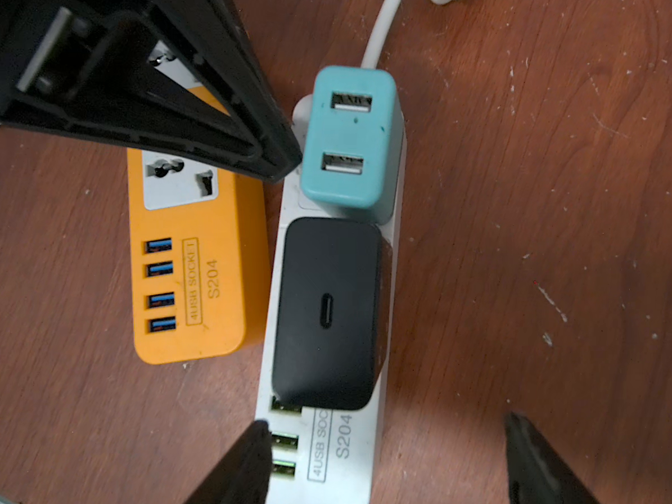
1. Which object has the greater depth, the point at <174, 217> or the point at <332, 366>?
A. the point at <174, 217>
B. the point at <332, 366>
A.
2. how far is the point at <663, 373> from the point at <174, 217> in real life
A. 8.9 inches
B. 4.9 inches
A.
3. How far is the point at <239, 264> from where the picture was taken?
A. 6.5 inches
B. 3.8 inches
A.
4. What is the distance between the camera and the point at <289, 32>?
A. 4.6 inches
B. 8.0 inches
B.
